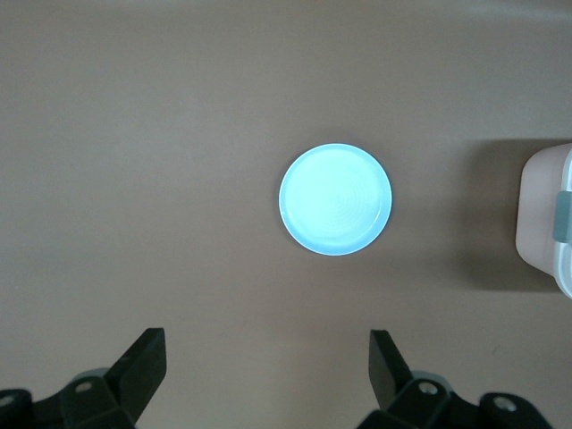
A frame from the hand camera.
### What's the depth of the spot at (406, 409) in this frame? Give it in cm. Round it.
9

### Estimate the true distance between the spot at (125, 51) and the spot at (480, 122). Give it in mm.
603

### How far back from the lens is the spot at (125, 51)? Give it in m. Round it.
0.58

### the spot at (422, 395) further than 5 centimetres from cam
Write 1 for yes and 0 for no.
1

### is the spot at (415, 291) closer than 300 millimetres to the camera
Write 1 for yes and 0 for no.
0

